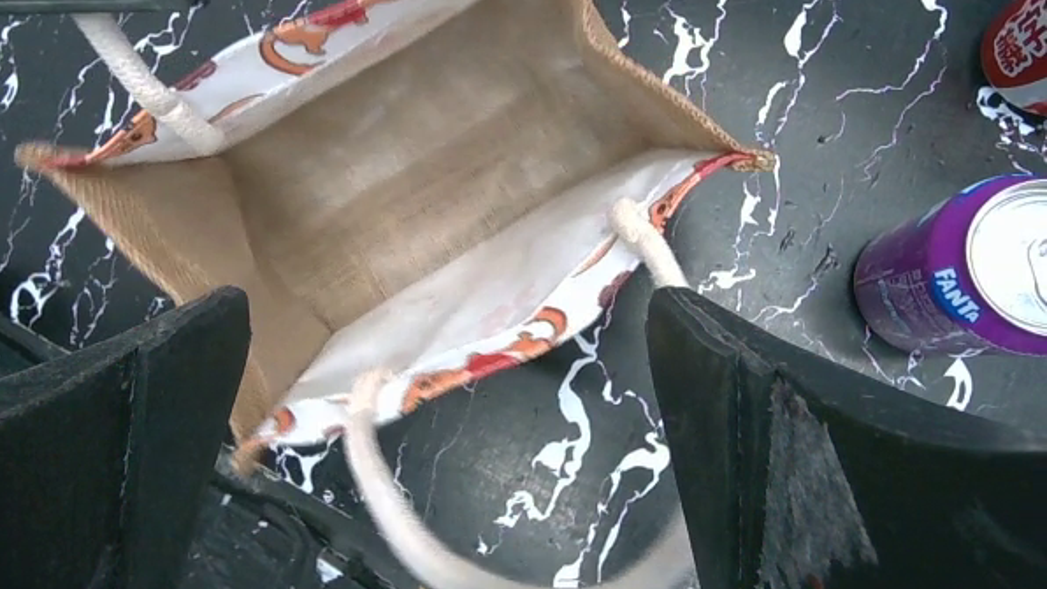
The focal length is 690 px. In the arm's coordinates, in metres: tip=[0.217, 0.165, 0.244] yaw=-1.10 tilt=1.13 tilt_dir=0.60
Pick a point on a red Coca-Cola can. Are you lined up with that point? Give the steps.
Red Coca-Cola can: at (1014, 48)
Where the gripper would land if lowered straight down: (515, 327)
Error right in the picture ≈ 0.214 m
Error up in the picture ≈ 0.131 m
Picture right, in the arm's axes = (cos(yaw), sin(yaw)) = (cos(-1.10), sin(-1.10)) = (0.454, -0.891)
Picture up, in the arm's axes = (-sin(yaw), cos(yaw)) = (0.891, 0.454)
Move = error right * picture right + error up * picture up = 0.214 * (0.454, -0.891) + 0.131 * (0.891, 0.454) = (0.214, -0.131) m
Target = tip + move = (0.217, 0.165) + (0.214, -0.131) = (0.431, 0.034) m
Length of the move = sqrt(0.214^2 + (-0.131)^2) = 0.251 m
Lined up (within 0.02 m)? 0.251 >= 0.02, so no
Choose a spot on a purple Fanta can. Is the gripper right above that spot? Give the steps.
Purple Fanta can: at (951, 283)
Where the gripper would land if lowered straight down: (515, 327)
Error right in the picture ≈ 0.147 m
Error up in the picture ≈ 0.015 m
Picture right, in the arm's axes = (cos(yaw), sin(yaw)) = (cos(-1.10), sin(-1.10)) = (0.454, -0.891)
Picture up, in the arm's axes = (-sin(yaw), cos(yaw)) = (0.891, 0.454)
Move = error right * picture right + error up * picture up = 0.147 * (0.454, -0.891) + 0.015 * (0.891, 0.454) = (0.080, -0.124) m
Target = tip + move = (0.217, 0.165) + (0.080, -0.124) = (0.297, 0.041) m
Length of the move = sqrt(0.080^2 + (-0.124)^2) = 0.148 m
Lined up (within 0.02 m)? 0.148 >= 0.02, so no
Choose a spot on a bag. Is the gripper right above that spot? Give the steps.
Bag: at (404, 162)
Where the gripper would land if lowered straight down: (515, 327)
Error right in the picture ≈ -0.078 m
Error up in the picture ≈ 0.096 m
Picture right, in the arm's axes = (cos(yaw), sin(yaw)) = (cos(-1.10), sin(-1.10)) = (0.454, -0.891)
Picture up, in the arm's axes = (-sin(yaw), cos(yaw)) = (0.891, 0.454)
Move = error right * picture right + error up * picture up = -0.078 * (0.454, -0.891) + 0.096 * (0.891, 0.454) = (0.050, 0.113) m
Target = tip + move = (0.217, 0.165) + (0.050, 0.113) = (0.267, 0.278) m
Length of the move = sqrt(0.050^2 + 0.113^2) = 0.124 m
Lined up (within 0.02 m)? 0.124 >= 0.02, so no
